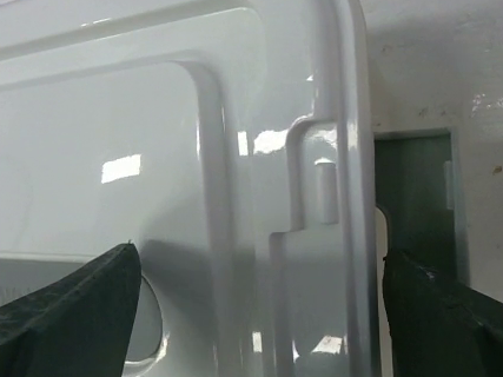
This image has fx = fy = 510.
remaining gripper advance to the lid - 1.4 in.
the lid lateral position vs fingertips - Left by 1.6 in.
